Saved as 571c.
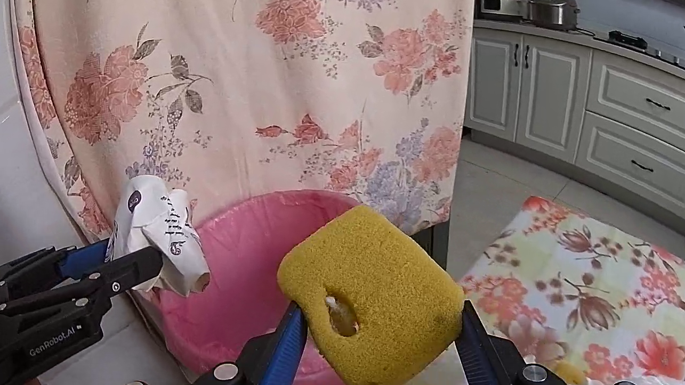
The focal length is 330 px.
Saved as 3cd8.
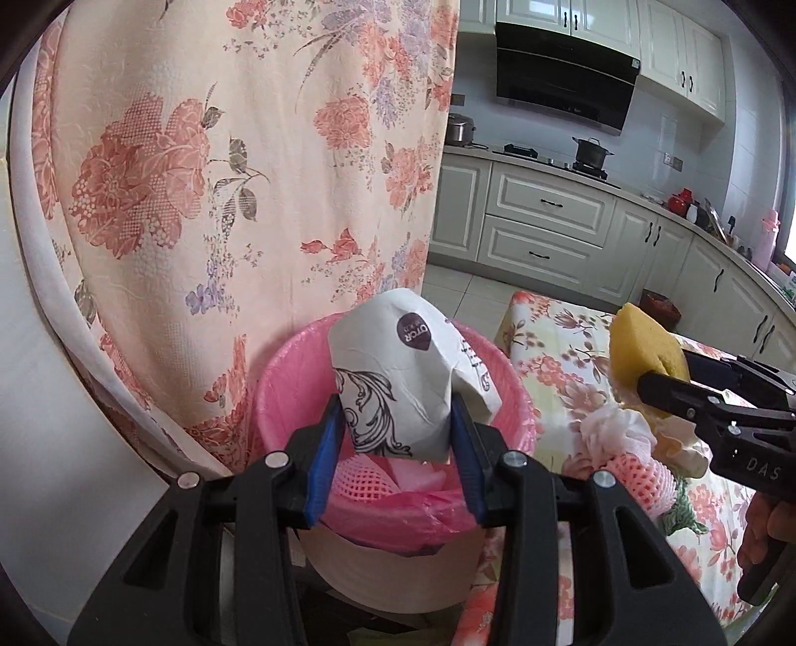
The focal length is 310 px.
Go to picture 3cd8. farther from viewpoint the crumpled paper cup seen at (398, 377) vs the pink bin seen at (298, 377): The pink bin.
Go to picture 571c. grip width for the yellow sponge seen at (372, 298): 2.0 inches.
